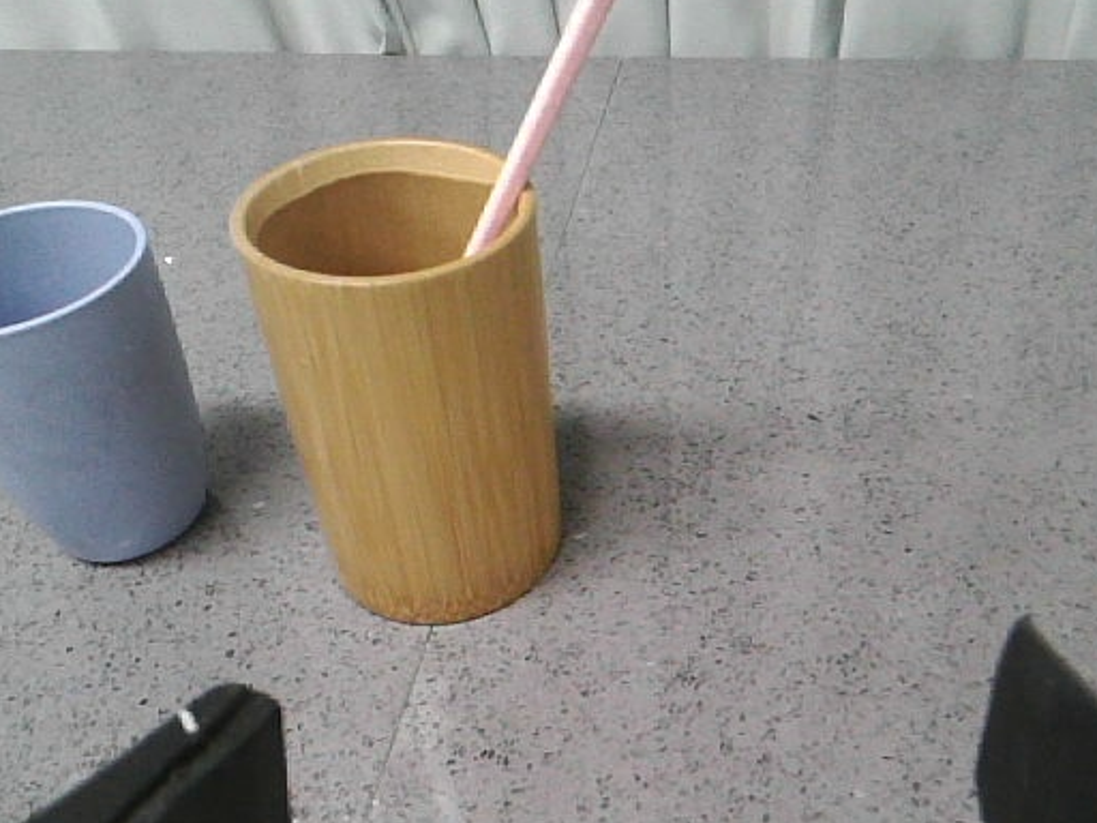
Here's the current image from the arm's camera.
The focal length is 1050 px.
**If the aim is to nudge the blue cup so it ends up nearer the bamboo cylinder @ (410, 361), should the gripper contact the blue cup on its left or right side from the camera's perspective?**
Left.

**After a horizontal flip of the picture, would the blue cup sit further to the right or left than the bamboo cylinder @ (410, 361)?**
Right.

